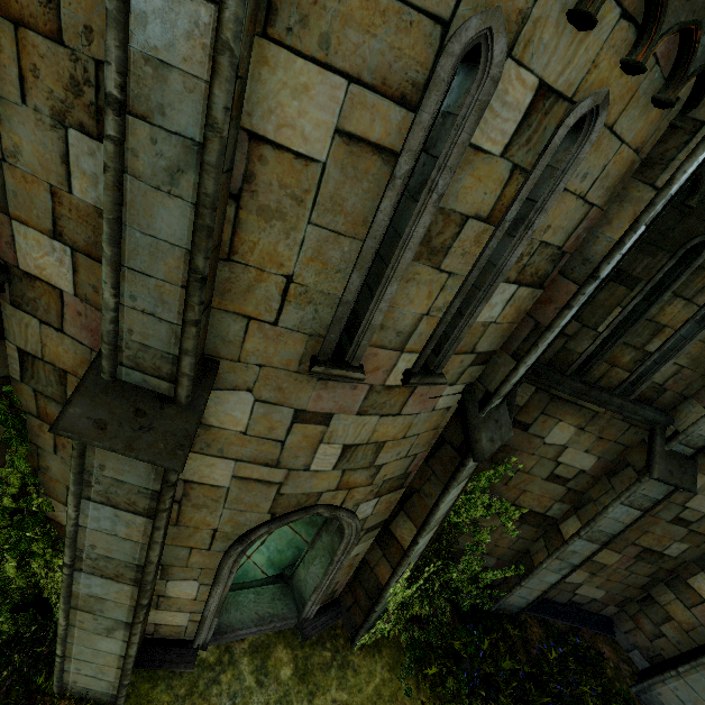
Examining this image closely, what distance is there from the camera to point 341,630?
7199 mm

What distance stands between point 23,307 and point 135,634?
13.1 ft

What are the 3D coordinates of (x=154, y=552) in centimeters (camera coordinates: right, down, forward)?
(-201, 203, 363)

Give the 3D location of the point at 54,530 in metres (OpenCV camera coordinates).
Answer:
(-4.02, 2.40, 4.83)

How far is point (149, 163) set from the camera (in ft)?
6.74

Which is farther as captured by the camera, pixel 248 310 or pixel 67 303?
pixel 67 303

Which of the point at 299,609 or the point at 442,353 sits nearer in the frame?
the point at 442,353

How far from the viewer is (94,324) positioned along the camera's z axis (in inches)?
123

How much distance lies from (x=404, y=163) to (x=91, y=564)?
4881 millimetres

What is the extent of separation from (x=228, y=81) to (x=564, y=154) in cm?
236

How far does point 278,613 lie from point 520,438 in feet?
18.5

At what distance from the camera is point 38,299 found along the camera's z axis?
126 inches

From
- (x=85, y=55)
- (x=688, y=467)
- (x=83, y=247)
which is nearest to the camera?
(x=85, y=55)

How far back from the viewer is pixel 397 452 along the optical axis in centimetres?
466

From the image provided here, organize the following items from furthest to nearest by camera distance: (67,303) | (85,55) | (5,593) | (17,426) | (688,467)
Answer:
(688,467) > (5,593) > (17,426) > (67,303) > (85,55)

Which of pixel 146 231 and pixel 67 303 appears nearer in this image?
pixel 146 231

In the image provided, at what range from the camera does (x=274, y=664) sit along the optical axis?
21.1 ft

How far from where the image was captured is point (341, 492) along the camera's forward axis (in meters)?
4.63

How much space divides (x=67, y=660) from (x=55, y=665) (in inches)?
8.1

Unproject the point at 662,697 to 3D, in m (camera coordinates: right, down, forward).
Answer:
(6.89, 7.66, 7.92)

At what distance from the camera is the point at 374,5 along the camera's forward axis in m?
1.90

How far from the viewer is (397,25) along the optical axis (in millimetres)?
1956

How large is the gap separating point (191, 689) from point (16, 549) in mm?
3646
